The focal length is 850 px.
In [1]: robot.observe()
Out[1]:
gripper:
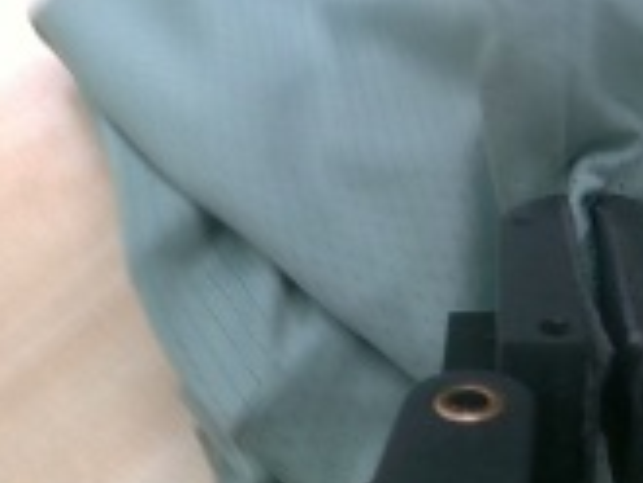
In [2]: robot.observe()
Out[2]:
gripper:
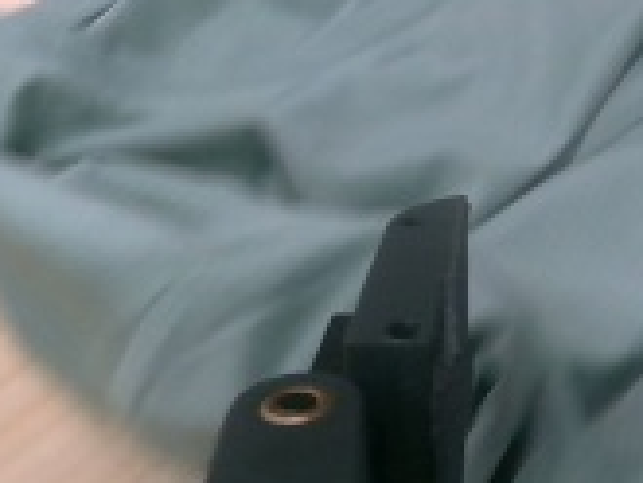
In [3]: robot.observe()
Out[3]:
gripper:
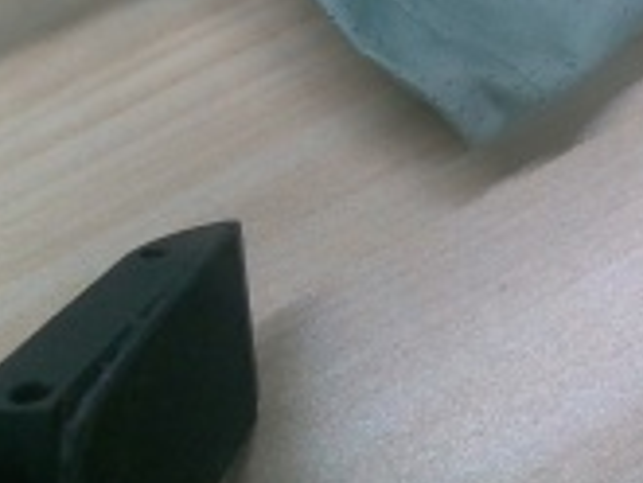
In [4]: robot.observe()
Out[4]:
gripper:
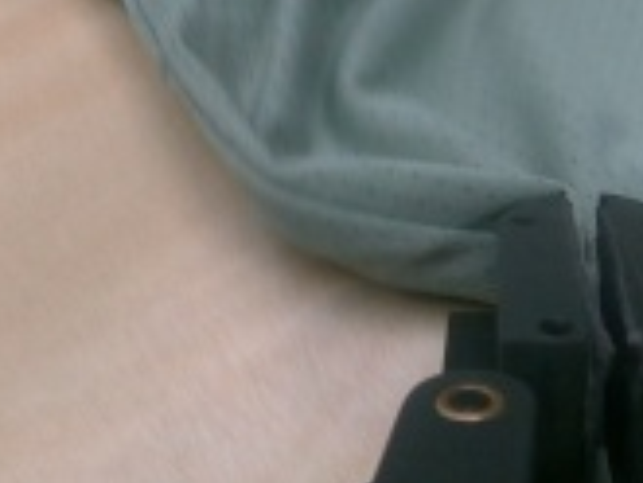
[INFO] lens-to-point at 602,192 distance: 10 centimeters.
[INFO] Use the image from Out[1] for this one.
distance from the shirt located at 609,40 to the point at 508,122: 2 centimeters.
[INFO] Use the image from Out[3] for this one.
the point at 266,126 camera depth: 13 centimeters.
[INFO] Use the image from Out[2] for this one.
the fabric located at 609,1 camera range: 23 centimeters.
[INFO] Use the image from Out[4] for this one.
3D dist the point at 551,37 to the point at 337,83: 3 centimeters.
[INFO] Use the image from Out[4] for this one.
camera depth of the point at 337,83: 12 centimeters.
